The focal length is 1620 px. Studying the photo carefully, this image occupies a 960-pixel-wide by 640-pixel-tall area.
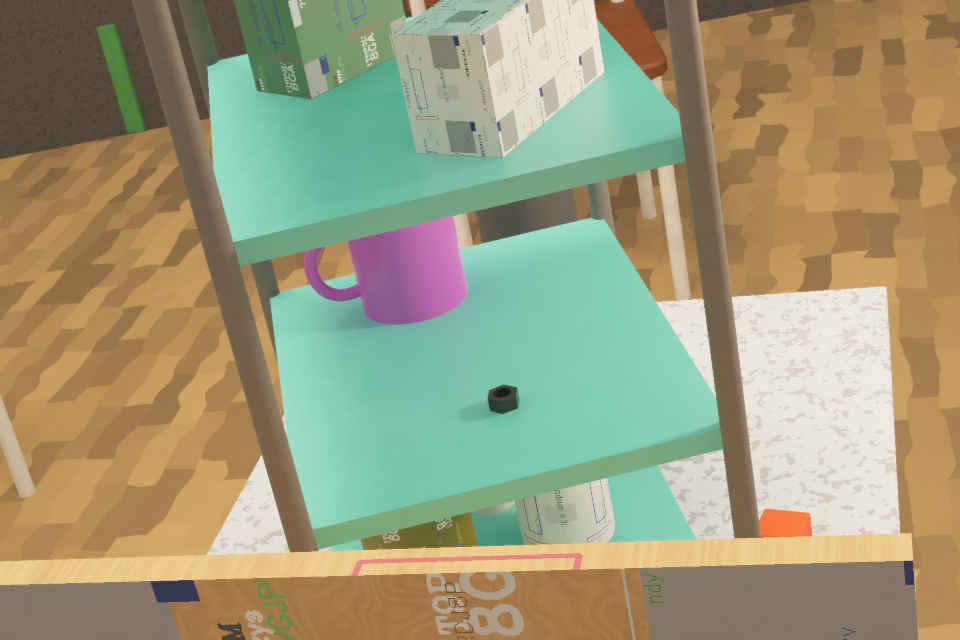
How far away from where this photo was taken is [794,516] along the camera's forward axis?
4.002 ft

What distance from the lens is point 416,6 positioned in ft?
10.068

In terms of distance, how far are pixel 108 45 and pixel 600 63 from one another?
11.262 feet

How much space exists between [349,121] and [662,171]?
6.064 ft

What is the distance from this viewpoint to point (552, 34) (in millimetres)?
980

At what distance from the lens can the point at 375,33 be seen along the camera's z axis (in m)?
1.132

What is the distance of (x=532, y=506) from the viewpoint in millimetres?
1234

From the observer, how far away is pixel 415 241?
46.88 inches

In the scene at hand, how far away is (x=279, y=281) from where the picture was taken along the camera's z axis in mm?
3357

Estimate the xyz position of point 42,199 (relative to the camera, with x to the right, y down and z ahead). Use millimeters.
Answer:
(-1094, -301, 4045)

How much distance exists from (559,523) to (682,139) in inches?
15.95

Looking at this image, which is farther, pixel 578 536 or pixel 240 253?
pixel 578 536

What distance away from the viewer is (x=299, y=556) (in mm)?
792

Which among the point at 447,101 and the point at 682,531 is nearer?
the point at 447,101

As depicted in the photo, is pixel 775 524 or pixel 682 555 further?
pixel 775 524

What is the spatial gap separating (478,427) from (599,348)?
0.388 ft

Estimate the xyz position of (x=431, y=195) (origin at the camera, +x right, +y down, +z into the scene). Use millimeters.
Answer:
(-27, -70, 915)
